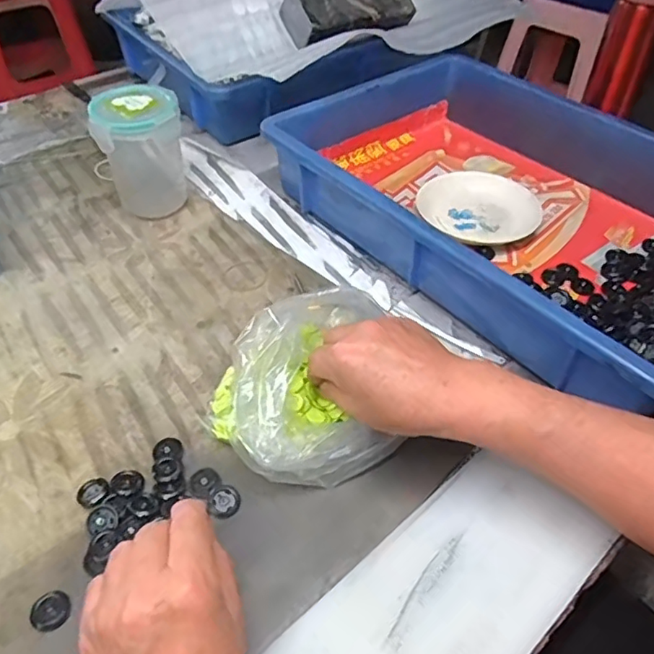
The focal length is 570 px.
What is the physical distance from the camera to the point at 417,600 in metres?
0.317

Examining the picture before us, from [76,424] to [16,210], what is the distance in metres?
0.272

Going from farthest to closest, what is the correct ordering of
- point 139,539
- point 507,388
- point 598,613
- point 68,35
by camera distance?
1. point 68,35
2. point 598,613
3. point 507,388
4. point 139,539

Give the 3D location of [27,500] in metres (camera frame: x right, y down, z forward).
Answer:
(-0.190, 0.110, 0.361)

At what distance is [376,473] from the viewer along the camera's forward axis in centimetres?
37.8

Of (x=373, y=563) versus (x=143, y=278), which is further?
(x=143, y=278)

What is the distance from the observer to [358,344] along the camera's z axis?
13.44 inches

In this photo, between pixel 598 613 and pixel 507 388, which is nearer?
pixel 507 388

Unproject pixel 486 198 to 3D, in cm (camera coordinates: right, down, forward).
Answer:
(16.0, -12.9, 57.0)

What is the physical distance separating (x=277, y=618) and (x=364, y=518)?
0.077m

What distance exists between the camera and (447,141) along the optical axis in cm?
67.1

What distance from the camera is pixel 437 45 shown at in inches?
27.18

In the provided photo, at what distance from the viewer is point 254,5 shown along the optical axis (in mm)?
649

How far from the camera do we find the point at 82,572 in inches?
13.03

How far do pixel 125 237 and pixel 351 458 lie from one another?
320 mm

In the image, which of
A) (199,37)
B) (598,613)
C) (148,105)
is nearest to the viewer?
(598,613)

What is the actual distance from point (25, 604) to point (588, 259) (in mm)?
506

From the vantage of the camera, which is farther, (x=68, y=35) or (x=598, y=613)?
(x=68, y=35)

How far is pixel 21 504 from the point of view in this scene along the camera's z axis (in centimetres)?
35.9

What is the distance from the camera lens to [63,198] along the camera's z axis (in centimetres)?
57.4

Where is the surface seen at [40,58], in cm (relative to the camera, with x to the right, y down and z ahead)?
(-93.0, -87.4, 185.4)

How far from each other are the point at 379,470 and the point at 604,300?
251mm

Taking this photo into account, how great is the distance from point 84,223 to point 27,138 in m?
0.183
